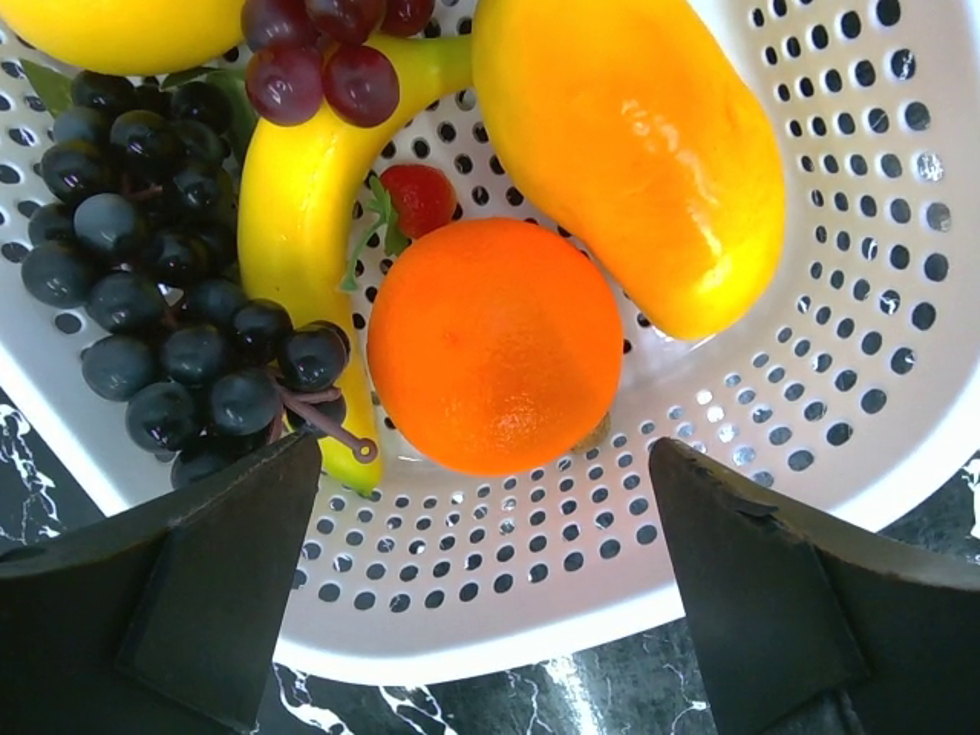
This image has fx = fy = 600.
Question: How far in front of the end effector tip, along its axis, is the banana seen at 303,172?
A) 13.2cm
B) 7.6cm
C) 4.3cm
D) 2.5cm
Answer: B

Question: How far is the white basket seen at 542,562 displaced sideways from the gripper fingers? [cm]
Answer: 1.8cm to the right

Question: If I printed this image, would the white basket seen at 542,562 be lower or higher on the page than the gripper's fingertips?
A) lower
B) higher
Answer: A

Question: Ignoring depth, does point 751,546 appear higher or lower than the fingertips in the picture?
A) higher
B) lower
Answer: B

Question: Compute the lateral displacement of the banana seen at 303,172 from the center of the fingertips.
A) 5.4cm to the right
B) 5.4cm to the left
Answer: B

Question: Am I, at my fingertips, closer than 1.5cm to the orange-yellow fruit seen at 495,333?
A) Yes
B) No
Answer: B

